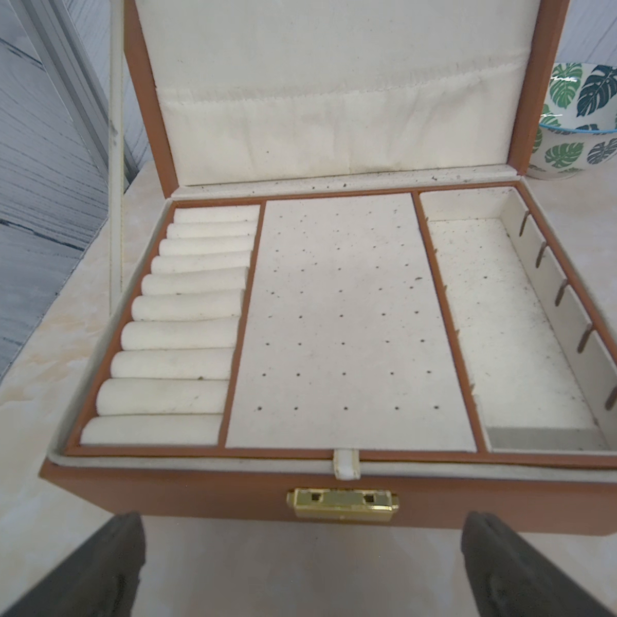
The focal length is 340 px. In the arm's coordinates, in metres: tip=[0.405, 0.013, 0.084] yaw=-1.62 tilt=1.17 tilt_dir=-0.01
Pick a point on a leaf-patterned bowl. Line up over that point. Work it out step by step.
Leaf-patterned bowl: pixel (604, 101)
Where the gripper would land: (306, 565)
Gap right in the image: about 0.275 m
Gap up in the image: about 0.318 m
Image right, in the arm's axes = (cos(yaw), sin(yaw)) = (cos(-1.62), sin(-1.62)) = (-0.049, -0.999)
Image up, in the arm's axes = (-sin(yaw), cos(yaw)) = (0.999, -0.049)
Move = gap right * image right + gap up * image up = 0.275 * (-0.049, -0.999) + 0.318 * (0.999, -0.049) = (0.304, -0.290) m
New position = tip + move = (0.405, 0.013) + (0.304, -0.290) = (0.709, -0.277) m
Length of the move = sqrt(0.304^2 + (-0.290)^2) = 0.420 m
Lined up before moving (within 0.02 m)? 0.420 >= 0.02, so no
